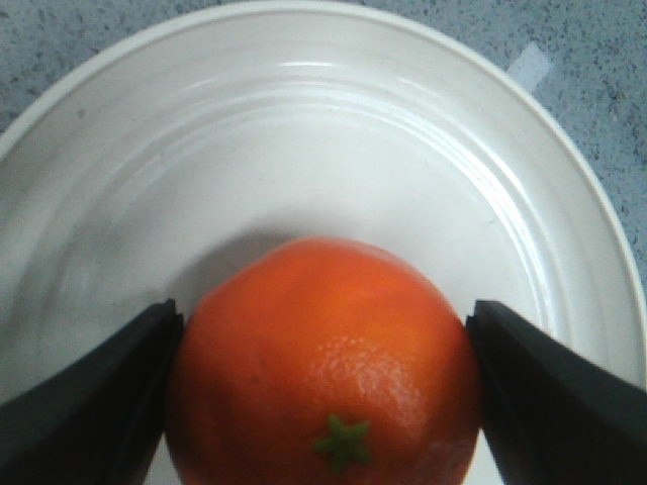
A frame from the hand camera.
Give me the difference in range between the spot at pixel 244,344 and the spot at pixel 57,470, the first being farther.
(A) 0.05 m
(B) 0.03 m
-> (B)
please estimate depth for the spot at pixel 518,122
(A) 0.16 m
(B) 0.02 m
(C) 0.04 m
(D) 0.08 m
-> (A)
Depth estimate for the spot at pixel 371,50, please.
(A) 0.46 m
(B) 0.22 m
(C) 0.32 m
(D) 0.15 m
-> (D)
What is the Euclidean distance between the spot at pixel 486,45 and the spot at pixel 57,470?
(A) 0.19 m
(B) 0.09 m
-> (A)
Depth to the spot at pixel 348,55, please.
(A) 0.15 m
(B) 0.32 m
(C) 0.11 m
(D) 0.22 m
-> (A)
